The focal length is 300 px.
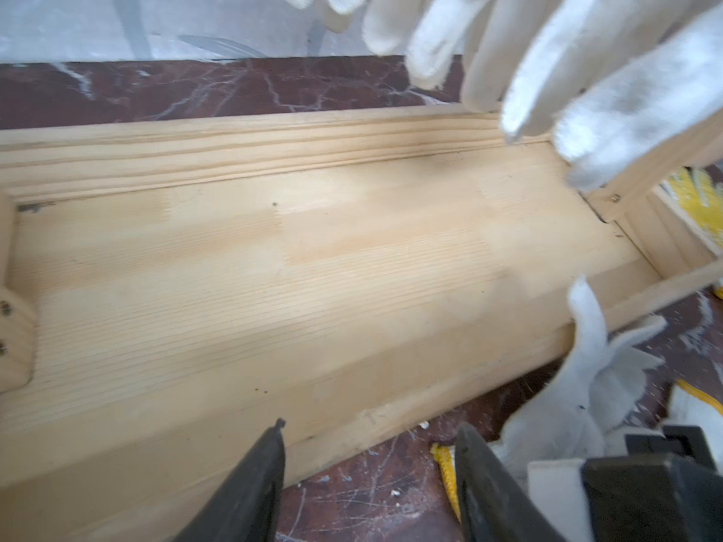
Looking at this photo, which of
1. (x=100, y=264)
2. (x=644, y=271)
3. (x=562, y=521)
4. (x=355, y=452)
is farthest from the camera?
(x=644, y=271)

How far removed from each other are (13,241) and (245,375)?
0.576 ft

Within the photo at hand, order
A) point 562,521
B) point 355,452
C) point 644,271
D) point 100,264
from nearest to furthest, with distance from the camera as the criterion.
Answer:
point 562,521
point 355,452
point 100,264
point 644,271

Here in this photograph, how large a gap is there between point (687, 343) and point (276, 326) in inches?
14.95

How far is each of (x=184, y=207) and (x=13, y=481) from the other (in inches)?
6.87

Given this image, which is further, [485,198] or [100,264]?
[485,198]

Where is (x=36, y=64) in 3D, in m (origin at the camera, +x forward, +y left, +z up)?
(0.300, 0.313, 0.187)

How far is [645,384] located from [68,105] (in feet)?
1.821

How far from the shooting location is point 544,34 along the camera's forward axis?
0.409 ft

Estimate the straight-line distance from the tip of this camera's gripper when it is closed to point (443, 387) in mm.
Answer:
82

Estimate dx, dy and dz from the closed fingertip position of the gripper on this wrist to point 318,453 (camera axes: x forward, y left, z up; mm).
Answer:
(46, 22, -29)

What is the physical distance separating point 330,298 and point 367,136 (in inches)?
5.91

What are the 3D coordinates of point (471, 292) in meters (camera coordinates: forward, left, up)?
(0.258, -0.094, -0.017)

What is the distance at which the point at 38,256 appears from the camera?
0.681 feet

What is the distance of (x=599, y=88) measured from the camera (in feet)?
0.410

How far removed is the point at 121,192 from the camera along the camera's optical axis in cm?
24.2

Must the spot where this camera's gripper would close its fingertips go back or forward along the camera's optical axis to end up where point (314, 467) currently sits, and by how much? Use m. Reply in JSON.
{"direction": "forward", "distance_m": 0.043}

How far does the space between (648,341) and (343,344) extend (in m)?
0.287

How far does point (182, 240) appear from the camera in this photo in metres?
0.232

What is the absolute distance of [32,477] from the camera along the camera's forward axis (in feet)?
0.512

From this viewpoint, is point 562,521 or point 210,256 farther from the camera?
point 210,256

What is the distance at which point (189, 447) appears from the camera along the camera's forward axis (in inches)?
6.79

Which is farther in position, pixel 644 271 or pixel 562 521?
pixel 644 271

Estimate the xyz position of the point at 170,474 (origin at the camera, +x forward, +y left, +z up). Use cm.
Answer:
(16.6, 10.2, -10.3)

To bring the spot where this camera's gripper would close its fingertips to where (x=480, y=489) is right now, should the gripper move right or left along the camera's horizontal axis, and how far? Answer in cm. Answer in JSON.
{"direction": "right", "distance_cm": 2.6}

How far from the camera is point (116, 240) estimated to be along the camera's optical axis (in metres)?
0.223

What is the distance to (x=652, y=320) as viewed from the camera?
220 millimetres
